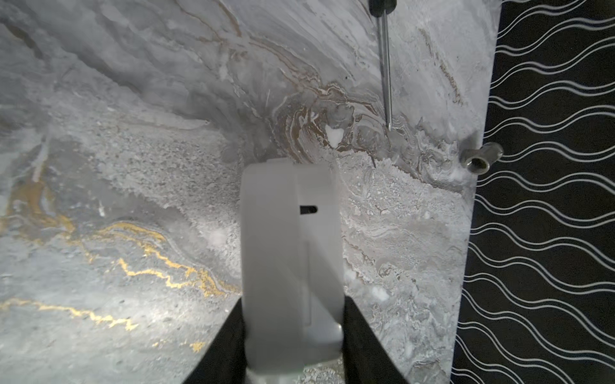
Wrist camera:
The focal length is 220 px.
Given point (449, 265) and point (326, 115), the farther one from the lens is point (449, 265).
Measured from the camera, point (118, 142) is 121mm away.
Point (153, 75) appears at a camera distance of 127mm.
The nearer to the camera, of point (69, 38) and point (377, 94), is point (69, 38).
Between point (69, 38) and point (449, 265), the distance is 460mm.
